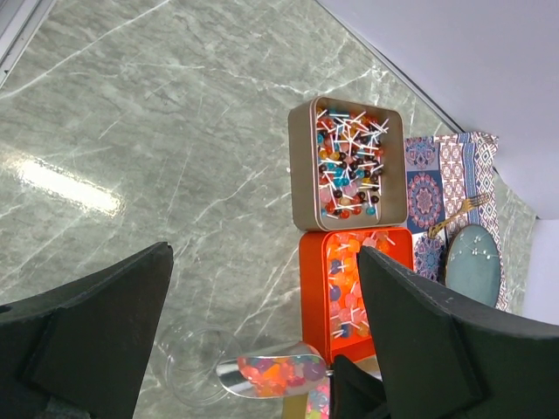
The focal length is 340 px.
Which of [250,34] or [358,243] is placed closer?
[250,34]

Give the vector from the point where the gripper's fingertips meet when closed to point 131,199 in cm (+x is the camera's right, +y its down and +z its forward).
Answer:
(-15.8, -3.1, 23.0)

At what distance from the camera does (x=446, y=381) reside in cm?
7.2

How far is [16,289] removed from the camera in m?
0.322

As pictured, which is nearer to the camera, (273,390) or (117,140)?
(273,390)

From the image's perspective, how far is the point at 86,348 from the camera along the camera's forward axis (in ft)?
0.278

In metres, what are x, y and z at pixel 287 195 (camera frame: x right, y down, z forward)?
(0.014, -0.024, 0.491)

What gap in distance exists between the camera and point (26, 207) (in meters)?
0.328

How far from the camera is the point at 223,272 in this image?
0.434 meters

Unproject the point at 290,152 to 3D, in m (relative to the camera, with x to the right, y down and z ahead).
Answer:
(0.018, -0.086, 0.495)

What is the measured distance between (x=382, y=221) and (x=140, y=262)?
51.0cm

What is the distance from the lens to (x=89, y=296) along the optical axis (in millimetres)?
87

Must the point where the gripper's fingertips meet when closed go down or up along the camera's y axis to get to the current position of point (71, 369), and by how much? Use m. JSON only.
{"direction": "down", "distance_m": 0.019}

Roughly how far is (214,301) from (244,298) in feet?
0.136

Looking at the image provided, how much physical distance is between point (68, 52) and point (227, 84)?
17.9 centimetres

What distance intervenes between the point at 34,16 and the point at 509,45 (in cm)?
63.2

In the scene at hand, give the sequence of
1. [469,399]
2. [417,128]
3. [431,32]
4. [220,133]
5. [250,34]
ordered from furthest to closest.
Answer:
1. [417,128]
2. [431,32]
3. [250,34]
4. [220,133]
5. [469,399]

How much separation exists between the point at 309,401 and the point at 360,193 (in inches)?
12.64

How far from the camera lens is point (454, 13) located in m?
0.496

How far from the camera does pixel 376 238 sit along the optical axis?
0.563 meters

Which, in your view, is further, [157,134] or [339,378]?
[157,134]

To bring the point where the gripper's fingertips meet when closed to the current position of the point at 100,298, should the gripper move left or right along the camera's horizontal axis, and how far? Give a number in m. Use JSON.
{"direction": "left", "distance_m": 0.042}

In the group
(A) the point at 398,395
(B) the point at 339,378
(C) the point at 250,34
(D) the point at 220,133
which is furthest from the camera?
(C) the point at 250,34

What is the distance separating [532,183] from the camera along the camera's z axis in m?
0.835

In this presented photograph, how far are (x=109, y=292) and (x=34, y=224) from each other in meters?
0.304

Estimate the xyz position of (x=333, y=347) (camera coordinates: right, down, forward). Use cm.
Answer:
(8.3, 20.5, 51.3)

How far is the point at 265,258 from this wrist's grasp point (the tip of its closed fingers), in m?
0.322
